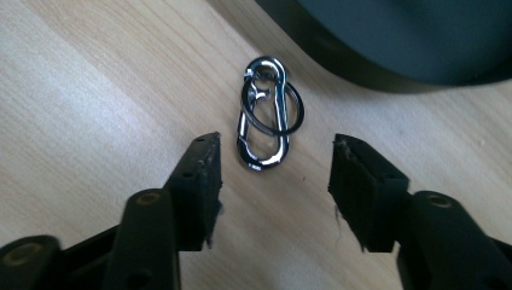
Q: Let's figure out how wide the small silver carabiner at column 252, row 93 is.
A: Maybe 2.8 cm.
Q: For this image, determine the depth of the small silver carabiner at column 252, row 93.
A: It's 11.9 cm away.
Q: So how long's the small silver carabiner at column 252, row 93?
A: Estimated 5.0 cm.
